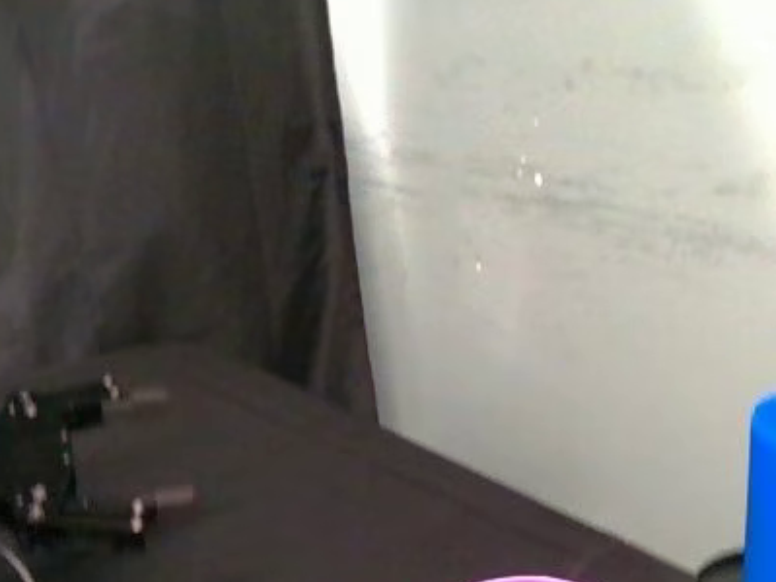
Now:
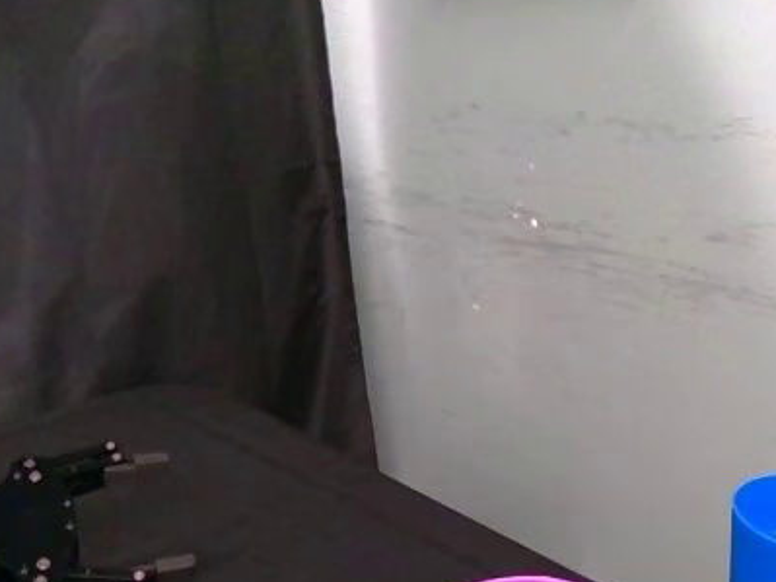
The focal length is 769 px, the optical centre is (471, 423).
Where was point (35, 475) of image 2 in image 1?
[32, 410]
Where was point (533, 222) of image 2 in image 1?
[538, 179]
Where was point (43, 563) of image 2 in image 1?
[39, 491]
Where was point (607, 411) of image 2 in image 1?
[612, 371]
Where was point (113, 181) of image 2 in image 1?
[110, 135]
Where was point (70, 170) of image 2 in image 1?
[66, 122]
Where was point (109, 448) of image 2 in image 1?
[107, 385]
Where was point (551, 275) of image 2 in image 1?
[556, 233]
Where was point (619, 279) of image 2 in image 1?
[625, 235]
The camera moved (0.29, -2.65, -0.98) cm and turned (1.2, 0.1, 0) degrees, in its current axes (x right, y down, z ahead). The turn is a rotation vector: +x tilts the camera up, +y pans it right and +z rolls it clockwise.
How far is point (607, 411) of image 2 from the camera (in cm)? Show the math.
In image 1: (612, 371)
Lens distortion: small
With the camera's turn undone = (612, 371) rotated by (-1.2, -0.1, 0) degrees = (610, 387)
Shift in y = 387 - 411 = -24 px
Pixels from centre = 387 - 423 = -36 px
Depth = (focal length × move down - pixels from centre × move ahead) / shift = (769 × (-2.65) - (-36) × (-0.98)) / (-24) = (-2037.85 - 35.28) / (-24) = -2073.13 / (-24) = 86.4 cm
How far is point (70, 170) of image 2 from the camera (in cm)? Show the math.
In image 1: (66, 122)
Lens distortion: small
With the camera's turn undone = (66, 122) rotated by (-1.2, -0.1, 0) degrees = (68, 140)
Shift in y = 140 - 170 = -30 px
Pixels from centre = 140 - 423 = -283 px
Depth = (focal length × move down - pixels from centre × move ahead) / shift = (769 × (-2.65) - (-283) × (-0.98)) / (-30) = (-2037.85 - 277.34) / (-30) = -2315.19 / (-30) = 77.2 cm
